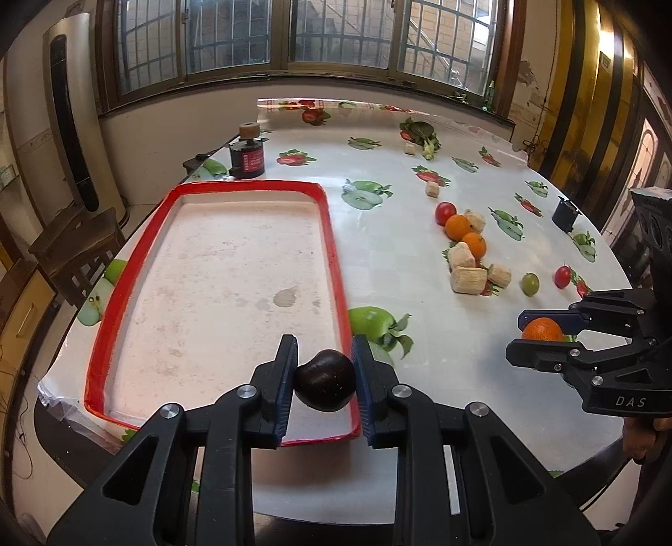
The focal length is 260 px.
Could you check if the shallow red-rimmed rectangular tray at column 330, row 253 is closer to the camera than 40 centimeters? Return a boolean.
True

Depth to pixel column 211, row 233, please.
Roughly 28.3 centimeters

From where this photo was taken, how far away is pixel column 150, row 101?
Roughly 110.4 centimeters

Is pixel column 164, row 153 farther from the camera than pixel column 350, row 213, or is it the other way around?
Pixel column 164, row 153

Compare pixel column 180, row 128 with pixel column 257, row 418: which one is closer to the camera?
Pixel column 257, row 418

